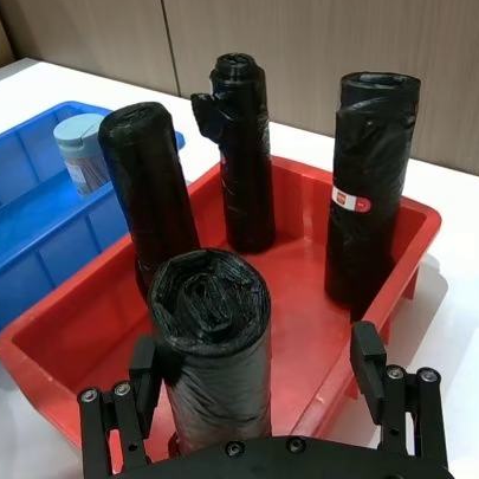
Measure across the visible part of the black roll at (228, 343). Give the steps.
Actual span ≈ 3.9 cm
Endpoints: (160, 358), (270, 334)
Apparent span = √((270 - 160)² + (358 - 334)²) = 113 px
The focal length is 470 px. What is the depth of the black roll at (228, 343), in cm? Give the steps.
Distance = focal length × actual span / apparent span = 470 × 3.9 / 113 = 16.2 cm
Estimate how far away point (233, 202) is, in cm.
36.9
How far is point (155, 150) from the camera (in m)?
0.26
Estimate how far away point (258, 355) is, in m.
0.15
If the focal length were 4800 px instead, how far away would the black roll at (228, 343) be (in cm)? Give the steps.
Distance = focal length × actual span / apparent span = 4800 × 3.9 / 113 = 165.7 cm
